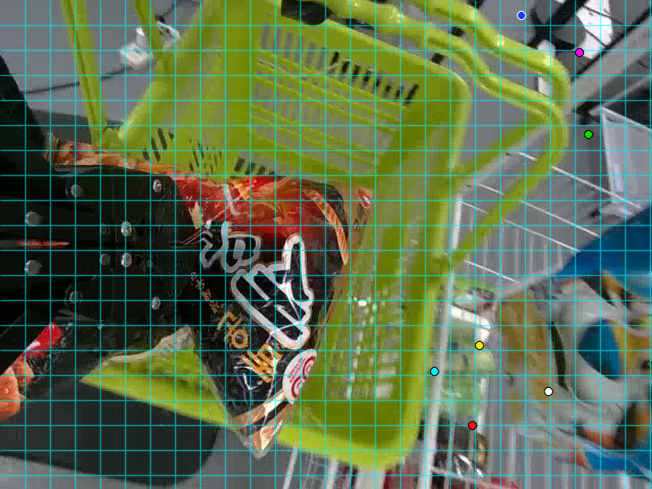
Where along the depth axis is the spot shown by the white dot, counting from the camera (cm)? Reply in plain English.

In this image, the depth of the spot shown by the white dot is roughly 40.9 centimeters.

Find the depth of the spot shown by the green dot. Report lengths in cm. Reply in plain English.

Judging by eye, the spot shown by the green dot is 183.2 centimeters from the camera.

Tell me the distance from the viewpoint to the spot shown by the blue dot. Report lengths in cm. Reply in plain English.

Looking through the camera, the spot shown by the blue dot is about 209.1 centimeters away.

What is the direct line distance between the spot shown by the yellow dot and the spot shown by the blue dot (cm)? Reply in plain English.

The vector from the spot shown by the yellow dot to the spot shown by the blue dot has a length of 208.2 centimeters.

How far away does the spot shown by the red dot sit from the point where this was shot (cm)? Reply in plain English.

The spot shown by the red dot has a depth from the camera of 68.6 centimeters.

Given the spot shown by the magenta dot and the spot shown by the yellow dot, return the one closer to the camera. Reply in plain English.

Of the spot shown by the yellow dot and the spot shown by the magenta dot, the one nearer the lens is the spot shown by the yellow dot.

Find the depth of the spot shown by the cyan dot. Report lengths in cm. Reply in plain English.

In camera coordinates, the spot shown by the cyan dot has a depth of 44.5 centimeters.

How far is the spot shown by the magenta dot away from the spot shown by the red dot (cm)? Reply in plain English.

The spot shown by the magenta dot and the spot shown by the red dot are 215.3 centimeters apart.

